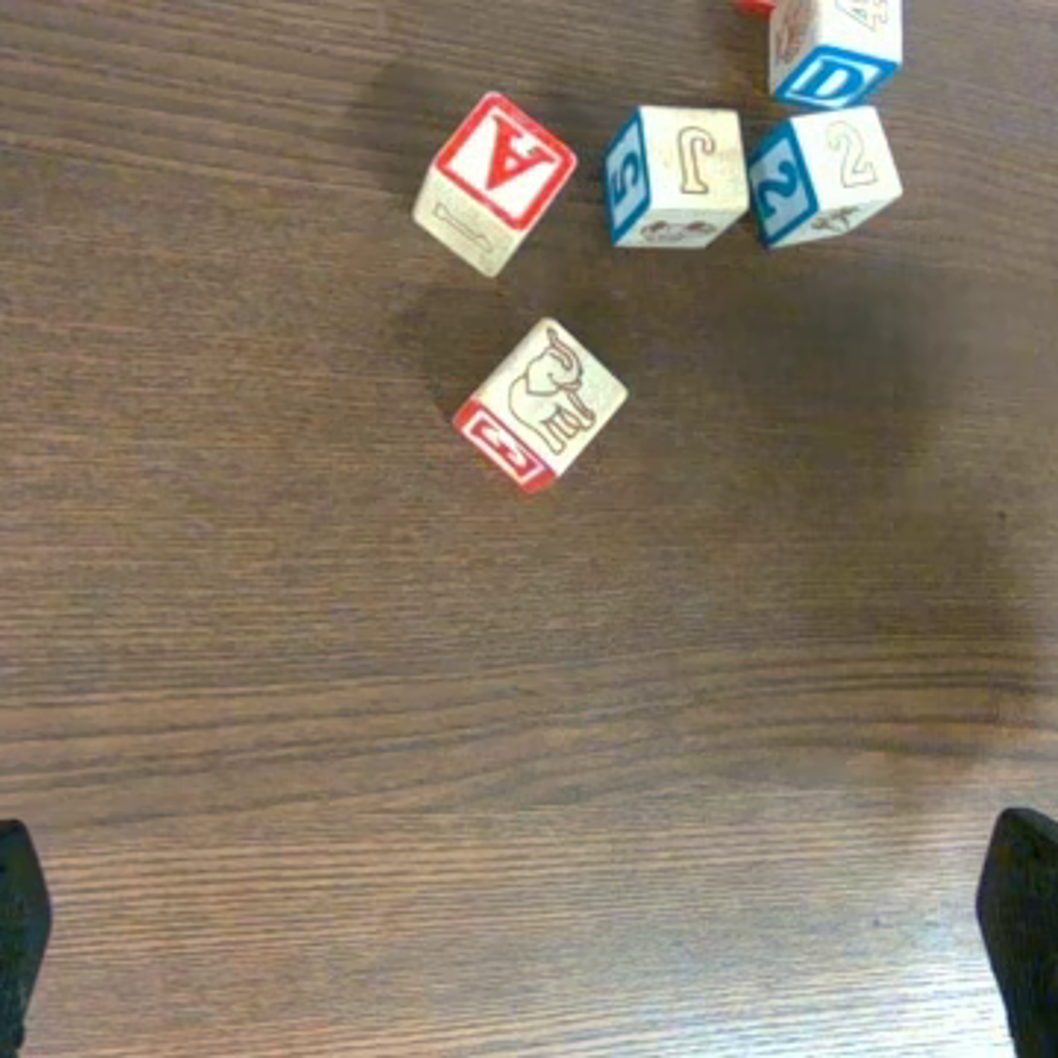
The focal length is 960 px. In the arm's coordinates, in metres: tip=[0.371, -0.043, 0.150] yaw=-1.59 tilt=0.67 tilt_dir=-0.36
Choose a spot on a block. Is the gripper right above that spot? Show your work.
Block: pixel (501, 171)
Where the gripper would land: (356, 759)
Error right in the image ~ 0.028 m
Error up in the image ~ 0.152 m
Image right, in the arm's axes = (cos(yaw), sin(yaw)) = (cos(-1.59), sin(-1.59)) = (-0.019, -1.000)
Image up, in the arm's axes = (-sin(yaw), cos(yaw)) = (1.000, -0.019)
Move = error right * image right + error up * image up = 0.028 * (-0.019, -1.000) + 0.152 * (1.000, -0.019) = (0.151, -0.031) m
New position = tip + move = (0.371, -0.043) + (0.151, -0.031) = (0.522, -0.074) m
Distance to move = sqrt(0.151**2 + (-0.031)**2) = 0.154 m
Lined up (within 0.02 m)? 0.154 >= 0.02, so no
